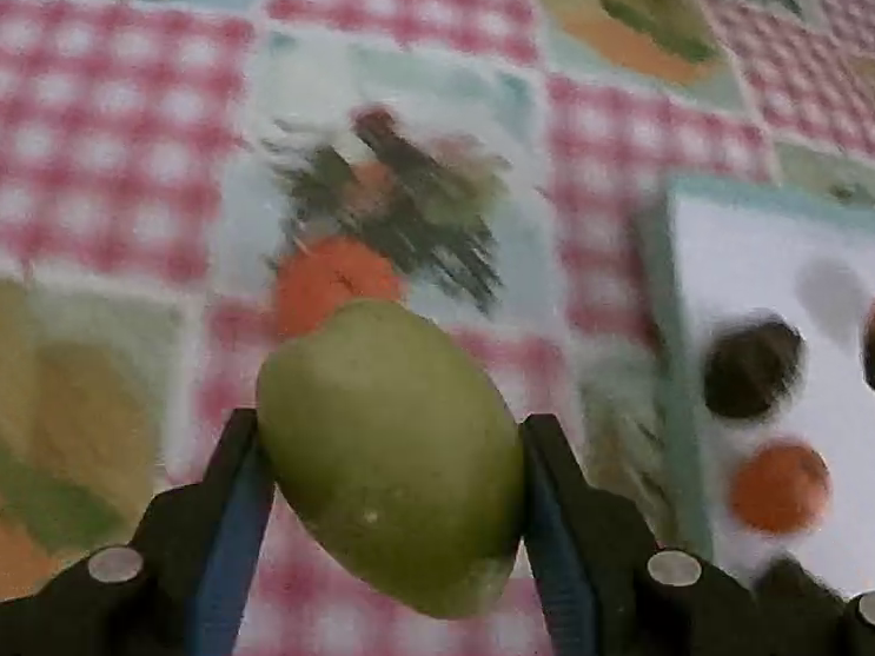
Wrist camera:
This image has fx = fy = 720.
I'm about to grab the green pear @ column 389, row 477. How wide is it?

The real width of the green pear @ column 389, row 477 is roughly 37 millimeters.

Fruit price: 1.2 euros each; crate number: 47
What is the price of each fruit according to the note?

Each fruit costs 1.2 euros.

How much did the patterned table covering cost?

Can't tell from the photo.

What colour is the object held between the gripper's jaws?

Dull green.

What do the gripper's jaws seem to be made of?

They seem to be made mostly of plastic.

